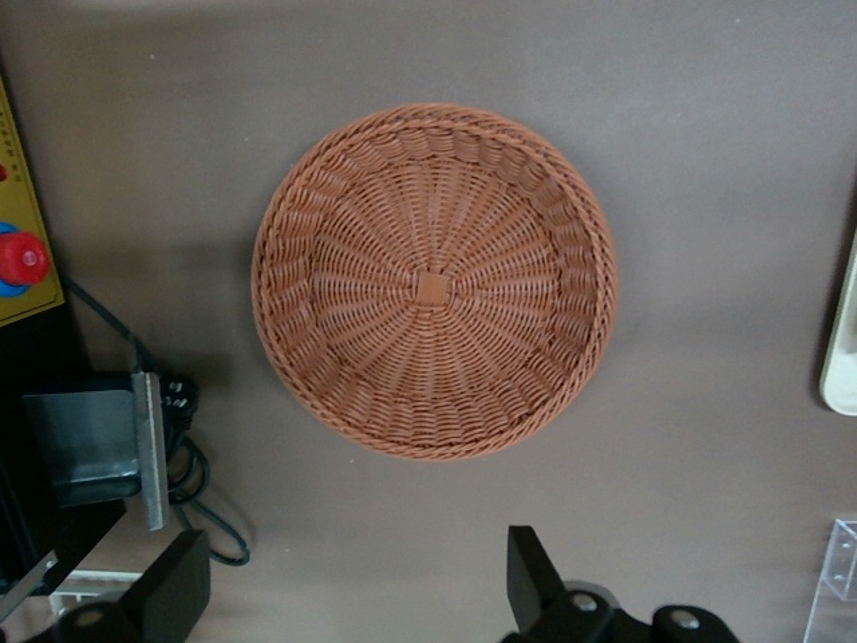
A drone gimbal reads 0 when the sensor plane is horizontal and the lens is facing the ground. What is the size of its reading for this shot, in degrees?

18

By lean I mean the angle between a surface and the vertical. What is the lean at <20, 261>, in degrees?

7

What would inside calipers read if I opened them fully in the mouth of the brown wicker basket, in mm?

272

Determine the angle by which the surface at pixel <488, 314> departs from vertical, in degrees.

88

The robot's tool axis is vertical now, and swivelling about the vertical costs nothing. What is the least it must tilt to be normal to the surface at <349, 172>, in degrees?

59

